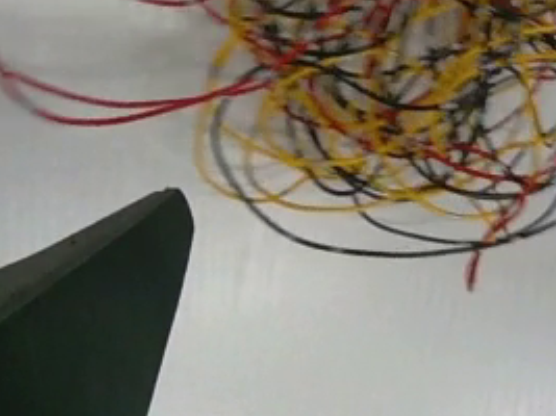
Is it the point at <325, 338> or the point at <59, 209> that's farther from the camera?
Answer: The point at <325, 338>
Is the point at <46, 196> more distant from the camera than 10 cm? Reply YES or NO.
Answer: YES
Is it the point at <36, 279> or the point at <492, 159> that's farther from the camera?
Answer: The point at <492, 159>
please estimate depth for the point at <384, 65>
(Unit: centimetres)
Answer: 24.5 cm
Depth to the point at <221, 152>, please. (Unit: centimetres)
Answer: 24.4 cm
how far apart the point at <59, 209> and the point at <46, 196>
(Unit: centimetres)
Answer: 0.5 cm
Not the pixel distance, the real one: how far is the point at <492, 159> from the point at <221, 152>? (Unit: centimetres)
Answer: 9.2 cm
